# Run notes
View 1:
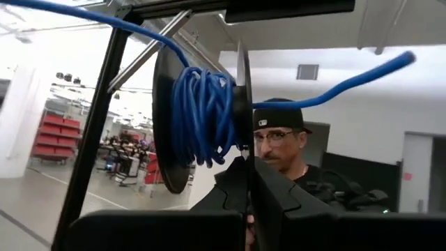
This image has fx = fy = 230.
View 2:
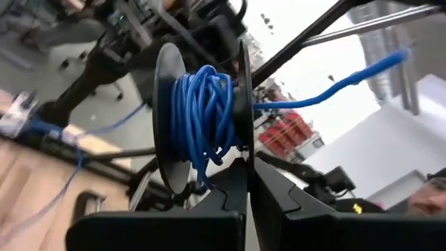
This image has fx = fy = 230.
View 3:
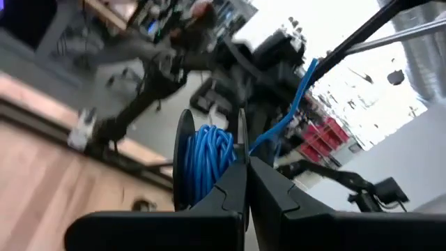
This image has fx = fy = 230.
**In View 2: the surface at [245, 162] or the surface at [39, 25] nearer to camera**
the surface at [245, 162]

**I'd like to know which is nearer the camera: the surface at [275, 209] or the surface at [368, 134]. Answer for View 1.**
the surface at [275, 209]

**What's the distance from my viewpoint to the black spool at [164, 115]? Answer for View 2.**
about 0.4 ft

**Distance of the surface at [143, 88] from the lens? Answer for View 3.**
about 2.0 ft

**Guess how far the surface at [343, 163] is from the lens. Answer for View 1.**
about 8.5 ft

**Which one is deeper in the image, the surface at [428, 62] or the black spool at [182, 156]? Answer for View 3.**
the surface at [428, 62]

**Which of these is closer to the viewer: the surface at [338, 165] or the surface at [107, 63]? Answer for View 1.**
the surface at [107, 63]

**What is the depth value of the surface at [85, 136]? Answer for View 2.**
about 2.7 ft

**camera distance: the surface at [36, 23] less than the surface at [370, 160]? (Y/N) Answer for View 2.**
Y

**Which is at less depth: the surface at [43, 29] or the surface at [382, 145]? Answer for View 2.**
the surface at [43, 29]

